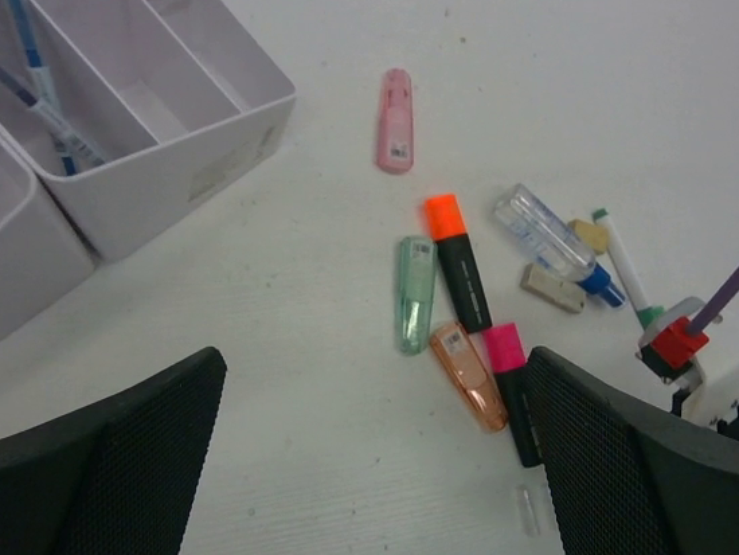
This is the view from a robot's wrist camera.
[INFO] estimated depth of the spot at (222, 112): 296 millimeters
[INFO] estimated depth of the spot at (442, 290): 391 millimeters
[INFO] estimated depth of the spot at (102, 305): 327 millimeters
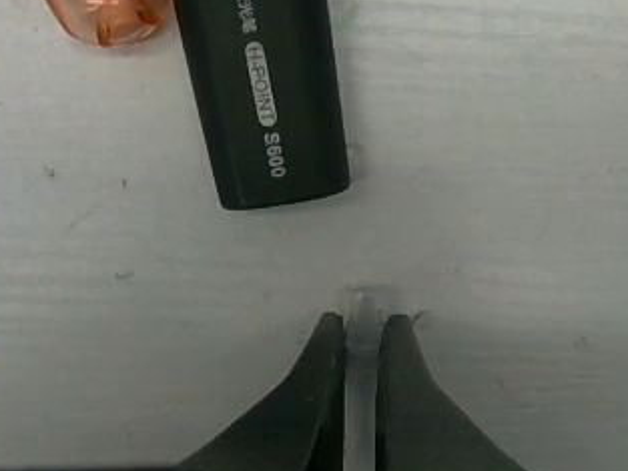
[INFO] estimated depth of the spot at (113, 445): 160 millimeters
[INFO] estimated depth of the spot at (171, 273): 154 millimeters
[INFO] estimated depth of the spot at (508, 301): 148 millimeters
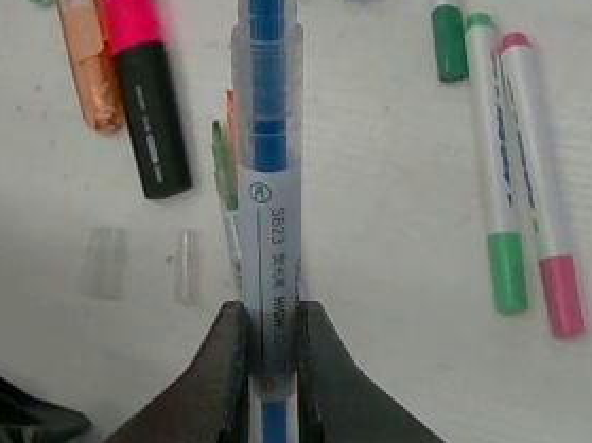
[INFO] estimated depth of the spot at (43, 34): 435 millimeters
[INFO] estimated depth of the spot at (427, 229): 348 millimeters
[INFO] estimated depth of the spot at (493, 238): 328 millimeters
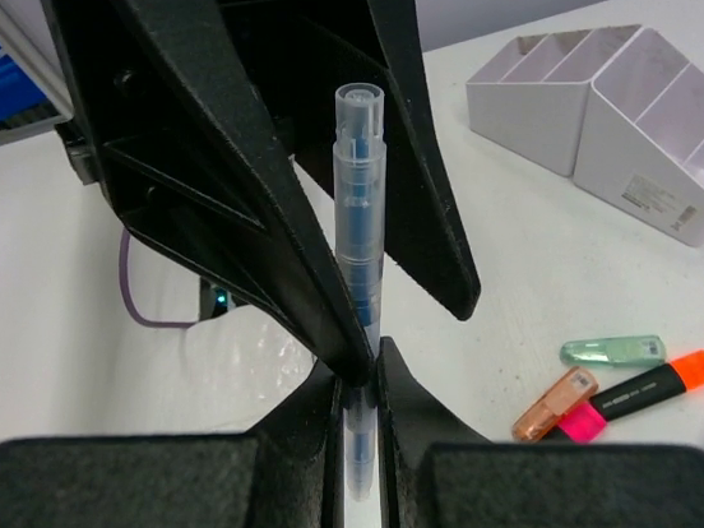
[INFO] estimated depth of the spot at (404, 288): 525 millimeters
[INFO] estimated depth of the spot at (355, 311): 105 millimeters
[INFO] estimated depth of the spot at (447, 384): 462 millimeters
